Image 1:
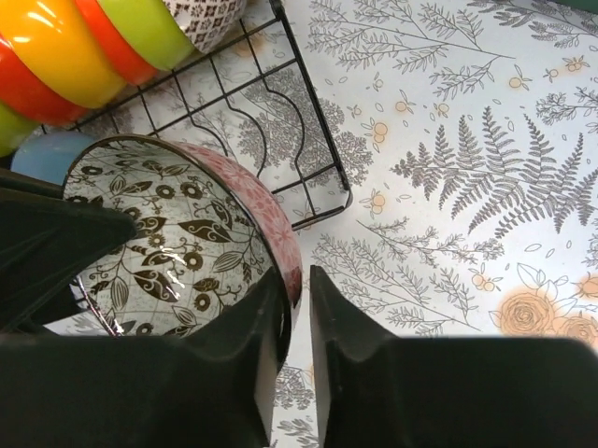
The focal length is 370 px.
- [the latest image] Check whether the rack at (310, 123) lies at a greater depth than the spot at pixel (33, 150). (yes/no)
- yes
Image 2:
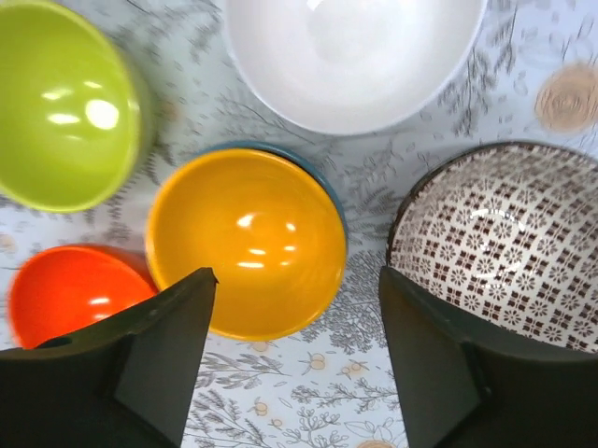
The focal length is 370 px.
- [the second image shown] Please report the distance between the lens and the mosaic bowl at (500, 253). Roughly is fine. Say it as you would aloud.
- two hundred twenty-two millimetres
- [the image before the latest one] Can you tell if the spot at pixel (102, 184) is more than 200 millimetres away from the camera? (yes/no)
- no
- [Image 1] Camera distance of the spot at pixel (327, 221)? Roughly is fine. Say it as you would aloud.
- three hundred twenty-three millimetres
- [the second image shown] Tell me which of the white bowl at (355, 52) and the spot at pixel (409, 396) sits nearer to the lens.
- the spot at pixel (409, 396)
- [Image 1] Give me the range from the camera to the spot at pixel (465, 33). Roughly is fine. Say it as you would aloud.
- two hundred eighty-nine millimetres
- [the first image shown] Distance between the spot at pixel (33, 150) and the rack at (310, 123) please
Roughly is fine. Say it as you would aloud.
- two hundred eight millimetres
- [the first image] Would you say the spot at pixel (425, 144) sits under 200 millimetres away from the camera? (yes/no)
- no
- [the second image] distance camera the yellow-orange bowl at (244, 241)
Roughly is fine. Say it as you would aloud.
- two hundred thirty-four millimetres
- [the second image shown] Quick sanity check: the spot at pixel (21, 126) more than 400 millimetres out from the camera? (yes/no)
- no
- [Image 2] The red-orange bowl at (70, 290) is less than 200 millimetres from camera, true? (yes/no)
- no
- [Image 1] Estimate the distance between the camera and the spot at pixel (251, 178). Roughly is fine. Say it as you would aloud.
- one hundred forty-four millimetres
